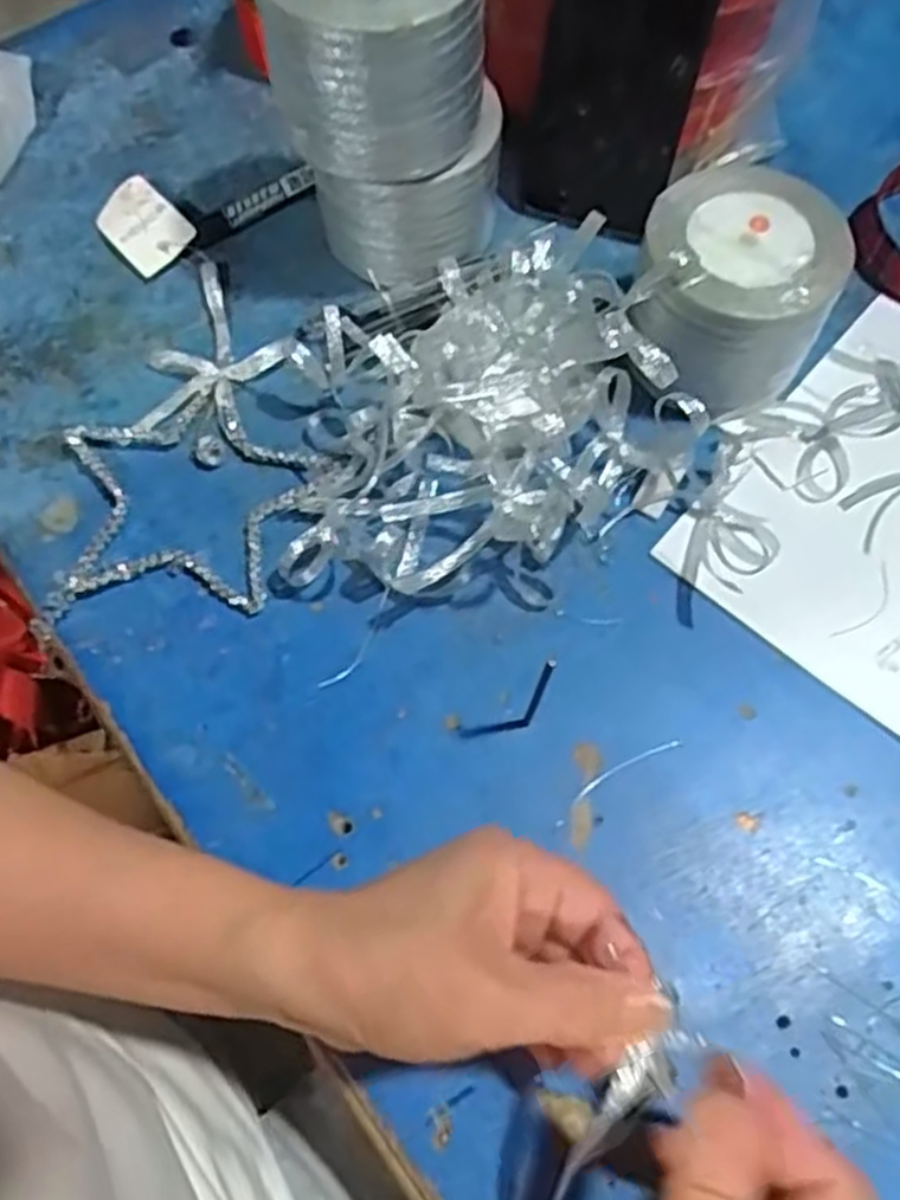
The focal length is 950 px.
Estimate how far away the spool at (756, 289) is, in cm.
46.2
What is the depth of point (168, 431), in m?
0.47
